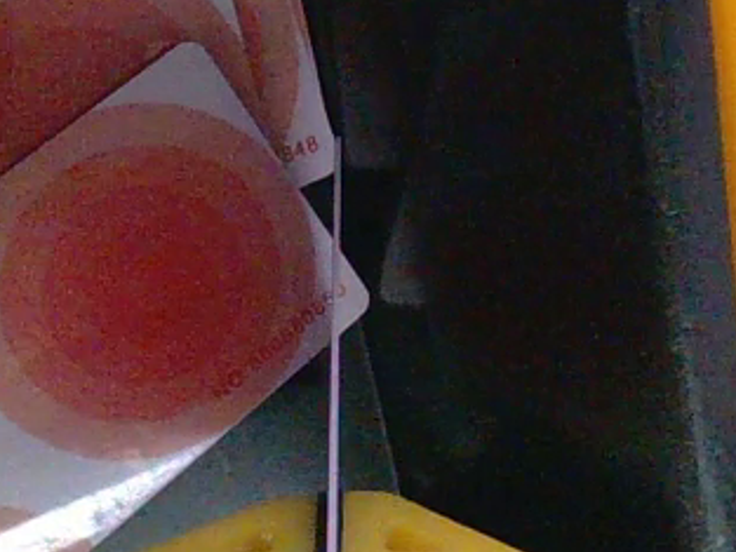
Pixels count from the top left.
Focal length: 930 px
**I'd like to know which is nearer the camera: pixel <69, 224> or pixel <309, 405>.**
Pixel <69, 224>.

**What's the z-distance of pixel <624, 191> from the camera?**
9.2 centimetres.

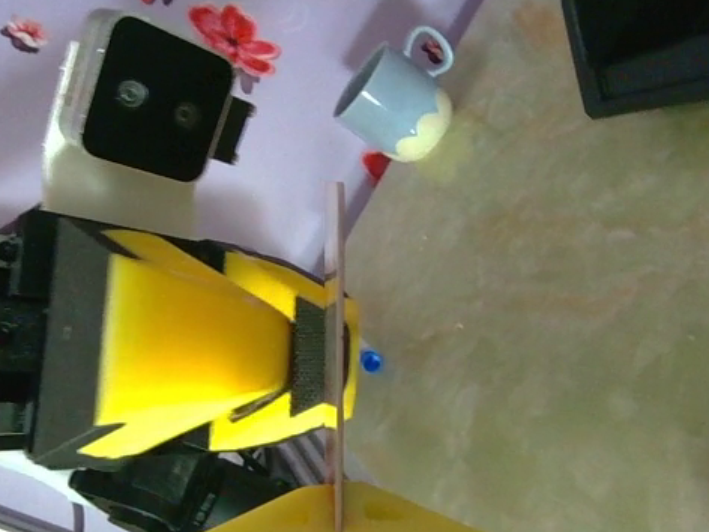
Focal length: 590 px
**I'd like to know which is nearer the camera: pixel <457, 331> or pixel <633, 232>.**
Pixel <633, 232>.

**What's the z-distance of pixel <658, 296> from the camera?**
26.9 centimetres.

